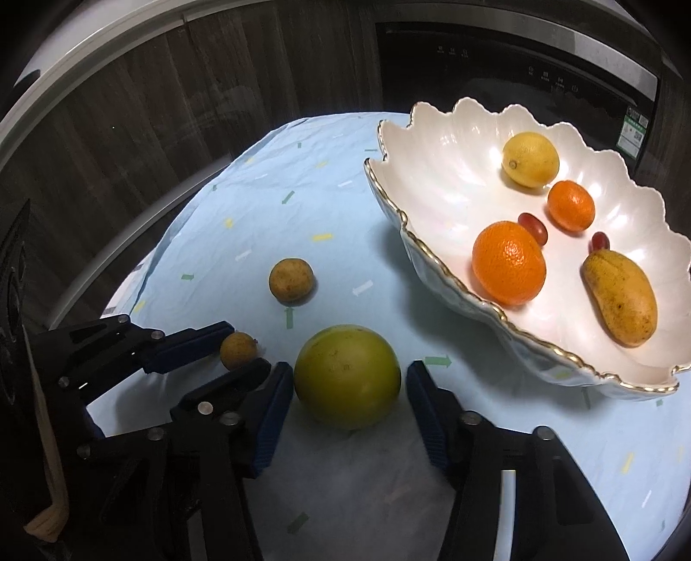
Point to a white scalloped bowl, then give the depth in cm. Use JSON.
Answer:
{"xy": [436, 268], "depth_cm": 8.4}

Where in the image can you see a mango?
(620, 298)

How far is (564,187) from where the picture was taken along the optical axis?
0.145 m

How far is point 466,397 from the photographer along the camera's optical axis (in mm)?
120

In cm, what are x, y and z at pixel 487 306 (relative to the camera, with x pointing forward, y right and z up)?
(8.3, 4.7, -0.3)

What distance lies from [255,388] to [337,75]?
2.120 ft

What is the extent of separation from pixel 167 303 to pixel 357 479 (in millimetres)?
180

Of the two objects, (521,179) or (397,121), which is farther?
(397,121)

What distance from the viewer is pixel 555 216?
159mm

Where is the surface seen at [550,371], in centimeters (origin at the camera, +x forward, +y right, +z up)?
(7.2, 7.1, -2.6)

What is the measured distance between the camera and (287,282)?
14.9cm

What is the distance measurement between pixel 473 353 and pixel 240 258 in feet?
0.558

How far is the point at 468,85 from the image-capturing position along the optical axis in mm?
350

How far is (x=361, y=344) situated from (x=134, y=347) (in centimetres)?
11.3

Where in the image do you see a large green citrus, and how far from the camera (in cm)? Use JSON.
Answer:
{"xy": [347, 378], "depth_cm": 9.4}

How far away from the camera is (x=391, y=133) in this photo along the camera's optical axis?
15.7 cm

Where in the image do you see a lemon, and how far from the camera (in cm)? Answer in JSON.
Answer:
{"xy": [530, 160], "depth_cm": 16.1}

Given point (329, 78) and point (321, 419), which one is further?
point (329, 78)

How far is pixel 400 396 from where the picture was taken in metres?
0.125

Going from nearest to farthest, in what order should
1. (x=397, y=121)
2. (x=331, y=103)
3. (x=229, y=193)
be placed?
(x=229, y=193) < (x=397, y=121) < (x=331, y=103)

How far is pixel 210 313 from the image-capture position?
0.163 meters
